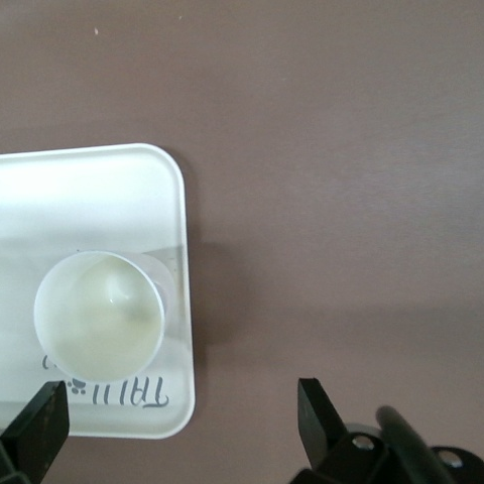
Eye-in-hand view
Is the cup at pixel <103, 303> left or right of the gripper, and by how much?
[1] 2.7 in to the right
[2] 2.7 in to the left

2

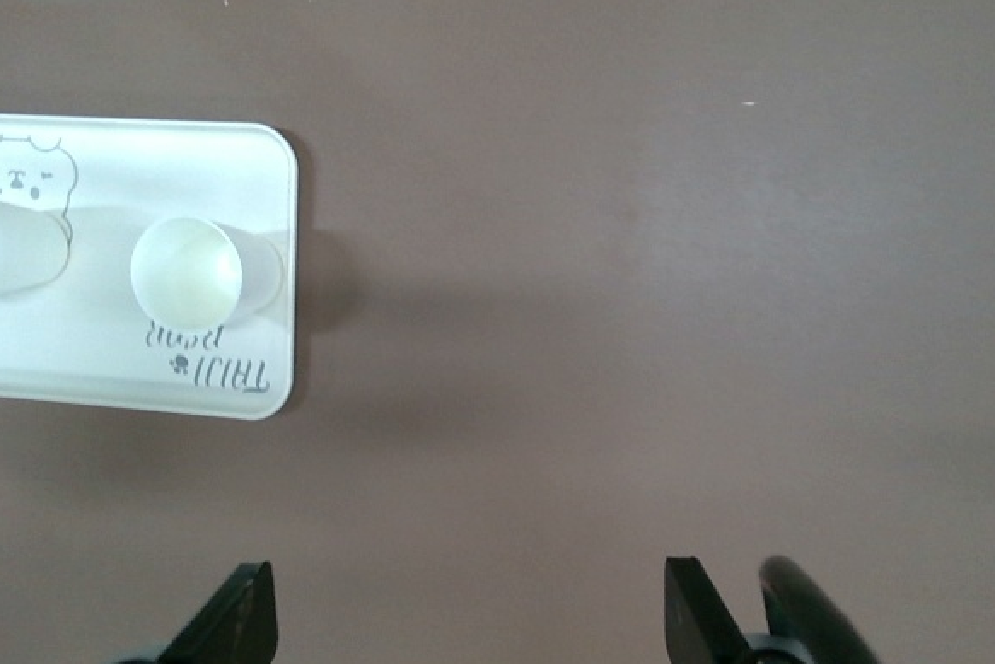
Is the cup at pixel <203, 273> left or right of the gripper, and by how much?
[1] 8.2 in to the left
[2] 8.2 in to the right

1

